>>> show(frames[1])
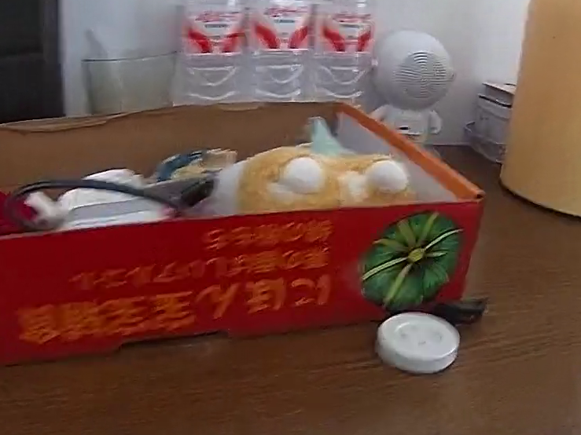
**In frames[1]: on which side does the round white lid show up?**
right

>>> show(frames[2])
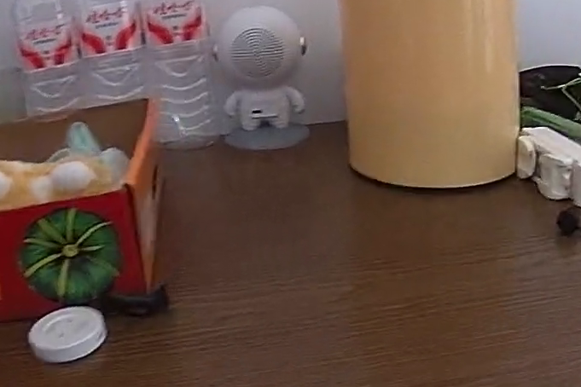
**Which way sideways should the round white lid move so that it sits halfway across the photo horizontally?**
right

